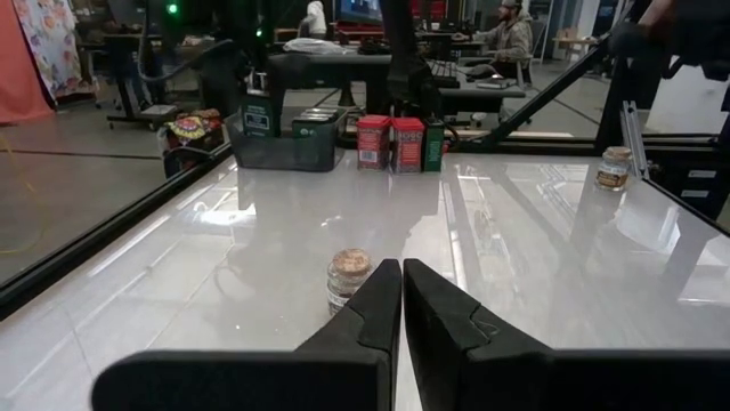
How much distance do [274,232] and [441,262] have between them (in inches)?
8.01

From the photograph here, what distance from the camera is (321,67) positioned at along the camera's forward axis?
111.3cm

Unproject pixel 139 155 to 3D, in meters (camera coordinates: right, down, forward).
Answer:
(-2.005, -0.468, 3.216)

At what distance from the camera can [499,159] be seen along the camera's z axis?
690 mm

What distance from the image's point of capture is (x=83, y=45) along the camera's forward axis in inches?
143.05

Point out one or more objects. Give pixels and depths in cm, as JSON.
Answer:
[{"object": "round tan-topped jar", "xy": [350, 277], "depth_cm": 27.9}]

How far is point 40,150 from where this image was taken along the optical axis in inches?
133.45

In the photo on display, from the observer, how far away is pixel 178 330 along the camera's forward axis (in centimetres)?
30.6

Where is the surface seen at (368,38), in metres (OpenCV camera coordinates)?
(0.003, -0.555, 1.195)

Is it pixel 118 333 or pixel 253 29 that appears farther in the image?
pixel 253 29

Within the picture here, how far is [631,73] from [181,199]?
76.4cm

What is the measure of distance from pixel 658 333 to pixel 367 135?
1.496ft

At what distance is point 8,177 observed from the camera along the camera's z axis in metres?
2.820

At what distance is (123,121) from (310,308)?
478.2 cm

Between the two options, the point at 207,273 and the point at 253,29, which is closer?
the point at 207,273

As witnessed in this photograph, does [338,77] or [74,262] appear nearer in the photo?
[74,262]

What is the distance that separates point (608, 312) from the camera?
0.326m

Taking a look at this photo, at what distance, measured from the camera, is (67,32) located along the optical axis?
12.032 feet
